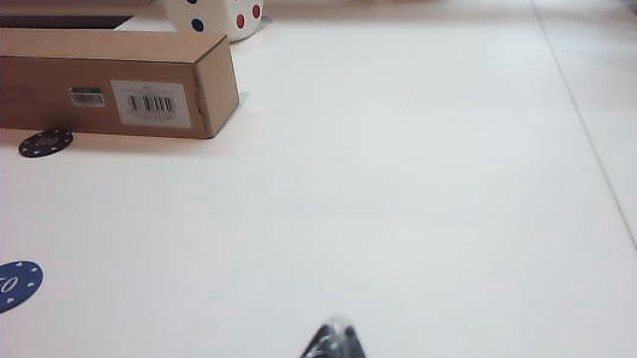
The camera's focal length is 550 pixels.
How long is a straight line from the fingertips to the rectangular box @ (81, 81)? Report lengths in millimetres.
416 millimetres
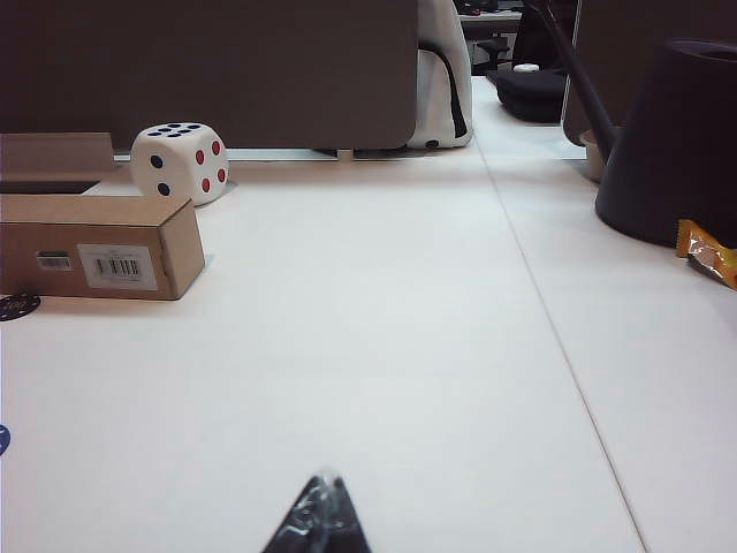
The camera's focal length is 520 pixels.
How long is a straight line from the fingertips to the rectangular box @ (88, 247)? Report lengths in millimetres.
398 millimetres
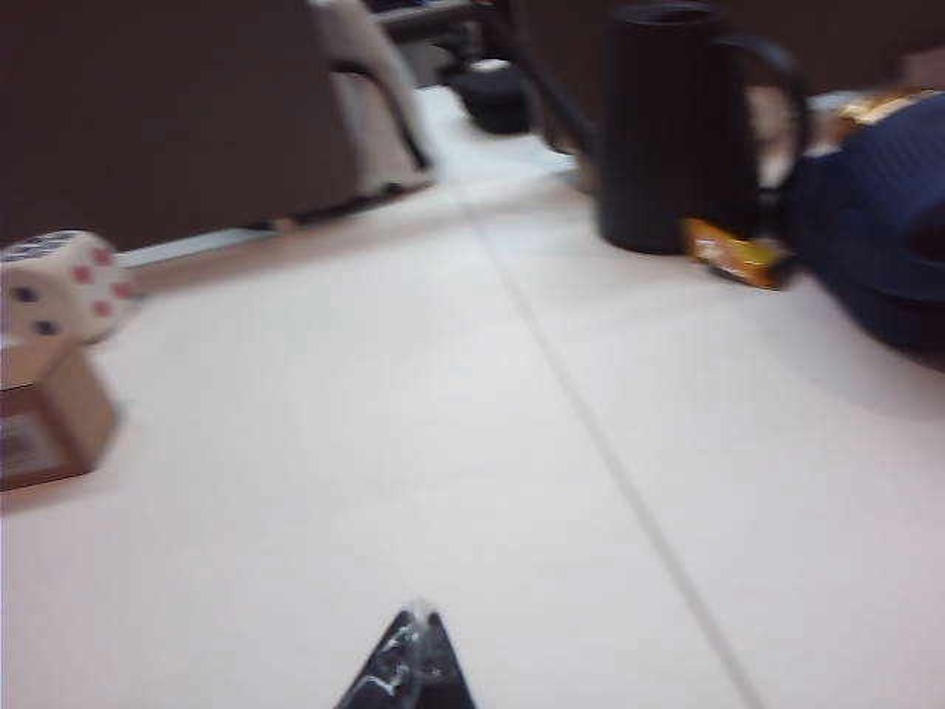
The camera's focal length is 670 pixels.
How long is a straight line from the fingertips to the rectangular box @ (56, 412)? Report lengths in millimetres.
389 millimetres
